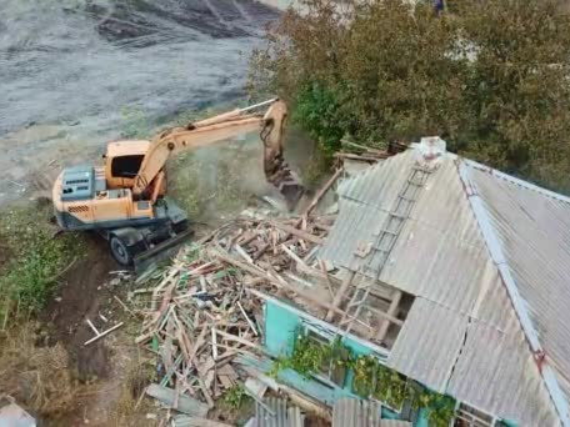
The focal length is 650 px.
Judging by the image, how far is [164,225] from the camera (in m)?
17.5

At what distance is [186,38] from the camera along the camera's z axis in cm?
2865

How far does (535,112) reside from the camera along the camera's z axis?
1642cm

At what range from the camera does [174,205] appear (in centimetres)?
1813

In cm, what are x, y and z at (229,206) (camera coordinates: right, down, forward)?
(-170, -21, 1970)

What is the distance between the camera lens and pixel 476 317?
34.5 ft

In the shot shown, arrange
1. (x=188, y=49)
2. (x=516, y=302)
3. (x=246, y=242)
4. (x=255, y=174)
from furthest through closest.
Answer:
(x=188, y=49) → (x=255, y=174) → (x=246, y=242) → (x=516, y=302)

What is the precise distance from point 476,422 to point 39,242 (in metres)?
12.6

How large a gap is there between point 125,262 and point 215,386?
4943 millimetres

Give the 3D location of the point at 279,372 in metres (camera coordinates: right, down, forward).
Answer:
(-0.12, 3.32, 13.48)

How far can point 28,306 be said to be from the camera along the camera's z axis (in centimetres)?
1581

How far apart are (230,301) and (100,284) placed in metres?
4.09

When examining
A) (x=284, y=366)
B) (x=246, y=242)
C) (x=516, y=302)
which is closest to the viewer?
(x=516, y=302)

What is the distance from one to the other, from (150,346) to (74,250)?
14.5 feet

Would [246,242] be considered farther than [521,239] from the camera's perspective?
Yes

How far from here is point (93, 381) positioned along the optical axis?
1442 centimetres

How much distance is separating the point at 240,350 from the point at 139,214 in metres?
4.99

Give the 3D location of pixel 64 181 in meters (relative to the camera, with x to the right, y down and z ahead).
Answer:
(-5.90, -0.85, 17.09)

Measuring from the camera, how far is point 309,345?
12.1 meters

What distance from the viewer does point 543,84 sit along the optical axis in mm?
16000

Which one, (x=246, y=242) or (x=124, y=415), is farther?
(x=246, y=242)

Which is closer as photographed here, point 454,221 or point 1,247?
point 454,221

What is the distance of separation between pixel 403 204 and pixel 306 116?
9.01 m
